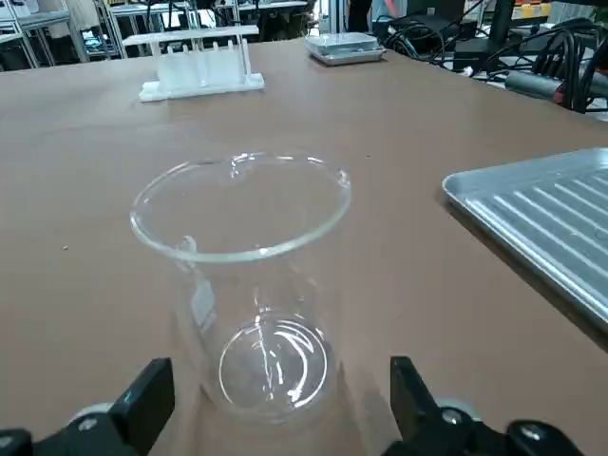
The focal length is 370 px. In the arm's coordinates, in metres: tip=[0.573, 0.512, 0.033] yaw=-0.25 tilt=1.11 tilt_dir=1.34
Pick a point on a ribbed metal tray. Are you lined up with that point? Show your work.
Ribbed metal tray: pixel (543, 206)
Going straight down, the gripper lands at: (290, 397)
Error right in the picture ≈ 0.197 m
Error up in the picture ≈ 0.151 m
Picture right, in the arm's axes = (cos(yaw), sin(yaw)) = (cos(-0.25), sin(-0.25)) = (0.969, -0.247)
Picture up, in the arm's axes = (-sin(yaw), cos(yaw)) = (0.247, 0.969)
Move = error right · picture right + error up · picture up = 0.197 · (0.969, -0.247) + 0.151 · (0.247, 0.969) = (0.228, 0.098) m
Goal = tip + move = (0.573, 0.512) + (0.228, 0.098) = (0.801, 0.610) m
Length of the move = √(0.228² + 0.098²) = 0.248 m
Lined up (within 0.02 m)? 0.248 ≥ 0.02, so no
